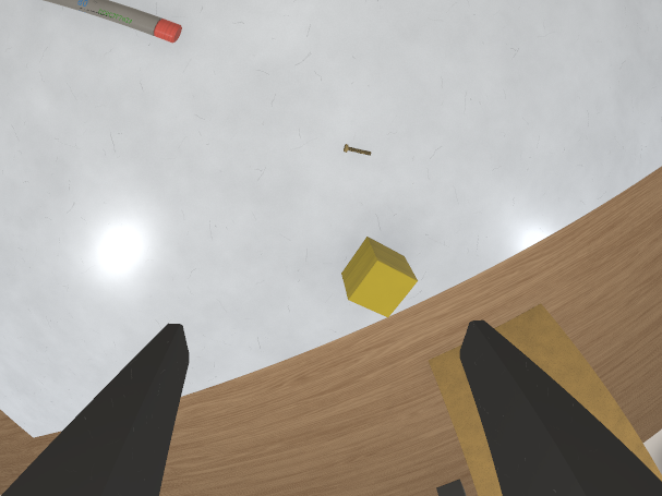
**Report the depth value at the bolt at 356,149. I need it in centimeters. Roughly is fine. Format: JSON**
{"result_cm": 25}

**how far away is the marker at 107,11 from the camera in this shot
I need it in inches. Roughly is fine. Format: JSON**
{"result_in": 7}

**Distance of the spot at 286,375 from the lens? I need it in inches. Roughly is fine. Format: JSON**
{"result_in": 60}

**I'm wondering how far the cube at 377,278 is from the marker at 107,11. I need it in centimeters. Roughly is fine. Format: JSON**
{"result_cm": 26}

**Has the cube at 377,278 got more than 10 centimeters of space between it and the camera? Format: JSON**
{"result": true}

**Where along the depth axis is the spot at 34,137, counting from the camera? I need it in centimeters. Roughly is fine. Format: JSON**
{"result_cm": 22}

